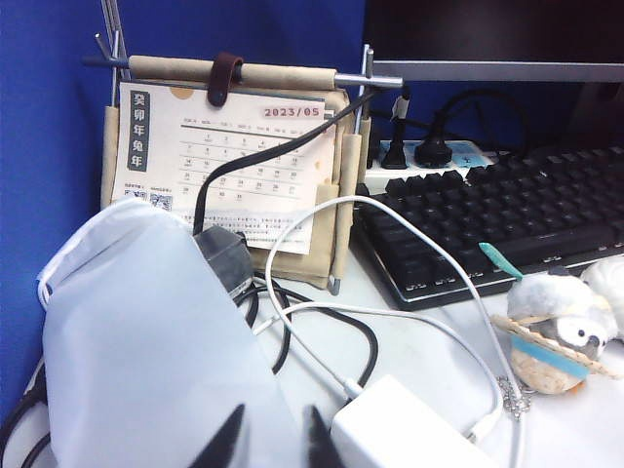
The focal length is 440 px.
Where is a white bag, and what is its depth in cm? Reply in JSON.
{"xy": [152, 355], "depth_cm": 21.3}
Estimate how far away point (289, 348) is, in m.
0.290
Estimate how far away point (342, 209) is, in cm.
32.6
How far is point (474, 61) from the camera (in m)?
0.371
